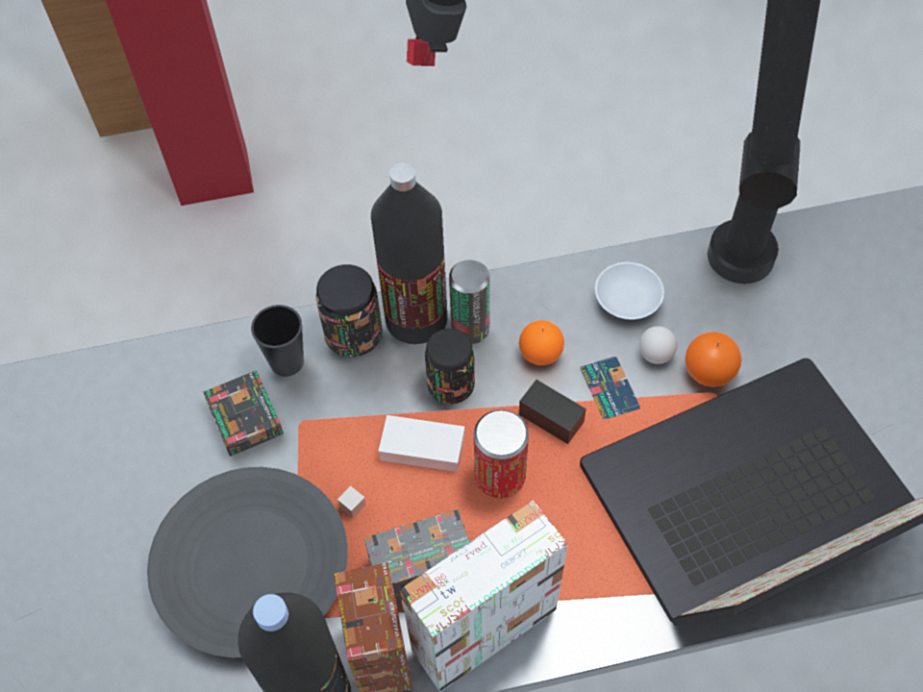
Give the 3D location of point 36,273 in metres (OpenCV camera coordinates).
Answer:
(-1.014, -0.173, 2.675)

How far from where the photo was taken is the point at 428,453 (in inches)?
56.26

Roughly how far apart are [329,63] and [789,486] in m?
2.014

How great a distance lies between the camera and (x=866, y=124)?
9.426 ft

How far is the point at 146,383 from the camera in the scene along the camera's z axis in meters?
1.524

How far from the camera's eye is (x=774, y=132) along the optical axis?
4.440 ft

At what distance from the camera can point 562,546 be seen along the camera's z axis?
1.163m

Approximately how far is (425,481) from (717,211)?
154.3 cm

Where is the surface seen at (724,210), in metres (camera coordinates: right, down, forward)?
(0.641, -0.329, 2.736)

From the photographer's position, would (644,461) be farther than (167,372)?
No

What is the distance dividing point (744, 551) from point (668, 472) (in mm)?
134

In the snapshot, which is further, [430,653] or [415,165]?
[415,165]

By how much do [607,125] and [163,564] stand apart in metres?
1.884

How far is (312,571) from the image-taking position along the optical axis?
137.1cm

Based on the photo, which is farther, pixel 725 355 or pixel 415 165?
pixel 415 165

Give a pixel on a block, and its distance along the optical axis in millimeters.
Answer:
(422, 443), 1436 millimeters

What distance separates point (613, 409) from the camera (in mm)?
1487

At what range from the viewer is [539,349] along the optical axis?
58.45 inches

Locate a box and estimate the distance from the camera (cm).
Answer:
[243, 412], 146.5 cm
